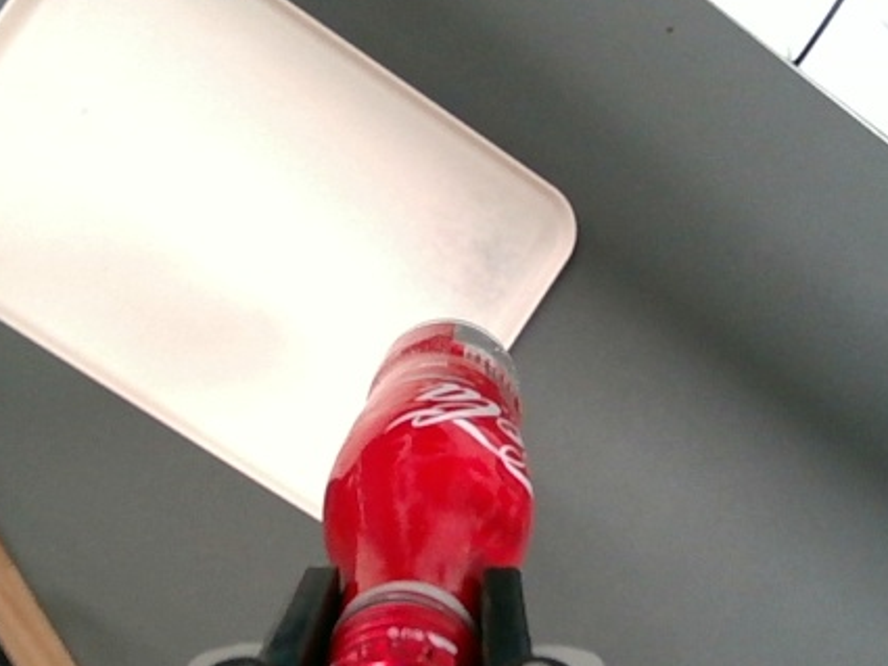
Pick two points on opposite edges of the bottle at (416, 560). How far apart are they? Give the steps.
Real span ≈ 3.8 cm
Edges: (331, 558), (519, 564)
Span in pixels = sqrt((519 - 331)^2 + (564 - 558)^2) = 188 px
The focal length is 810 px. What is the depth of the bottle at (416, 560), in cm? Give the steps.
Distance from the camera = focal length * real span / span in pixels = 810 * 3.8 / 188 = 16.4 cm
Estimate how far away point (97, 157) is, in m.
0.511
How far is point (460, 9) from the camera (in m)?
0.537
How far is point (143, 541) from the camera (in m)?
0.526
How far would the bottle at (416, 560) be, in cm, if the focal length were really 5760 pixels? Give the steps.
Distance from the camera = focal length * real span / span in pixels = 5760 * 3.8 / 188 = 116.4 cm
